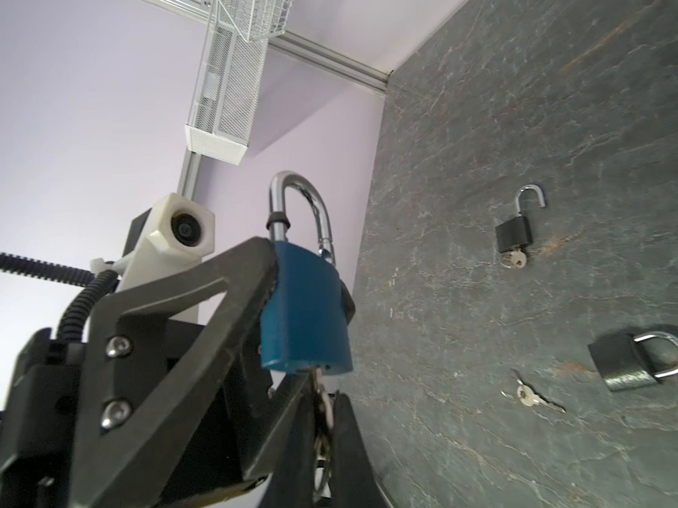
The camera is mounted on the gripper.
- Does pixel 358,478 appear closer to the camera than pixel 160,221 in this picture?
[a] Yes
[b] No
- a
- in the picture how much farther away pixel 427,31 is than pixel 190,219
[a] 65.9cm
[b] 40.1cm
- b
- Which of pixel 432,303 or pixel 69,241 is the shorter distance from the camera?
[a] pixel 432,303
[b] pixel 69,241
- a
- Guess how far pixel 370,0 is from the lens.
[a] 26.2cm
[b] 12.8cm
[c] 53.9cm
[d] 110.7cm
- c
- Please compute the straight-line distance between pixel 69,241 and pixel 432,303.
[a] 100.8cm
[b] 64.4cm
- b
